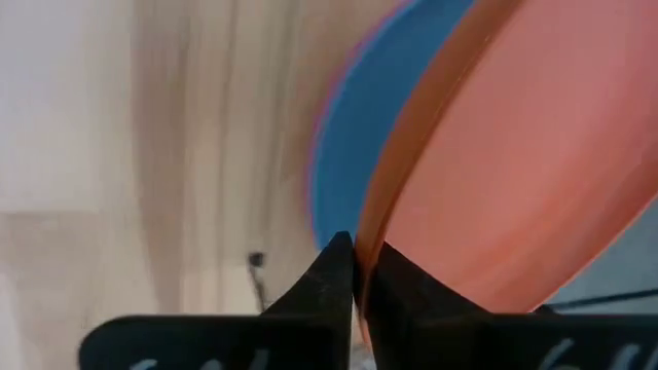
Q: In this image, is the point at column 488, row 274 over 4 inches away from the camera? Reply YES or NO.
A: YES.
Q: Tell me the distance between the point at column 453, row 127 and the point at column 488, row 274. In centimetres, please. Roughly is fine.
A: Approximately 10 centimetres.
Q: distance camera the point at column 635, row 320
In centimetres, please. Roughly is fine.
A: Approximately 4 centimetres.
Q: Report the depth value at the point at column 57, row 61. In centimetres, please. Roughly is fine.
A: Approximately 17 centimetres.
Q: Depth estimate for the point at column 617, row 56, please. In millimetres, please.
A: Approximately 121 millimetres.
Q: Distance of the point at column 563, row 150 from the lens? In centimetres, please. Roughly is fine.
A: Approximately 14 centimetres.
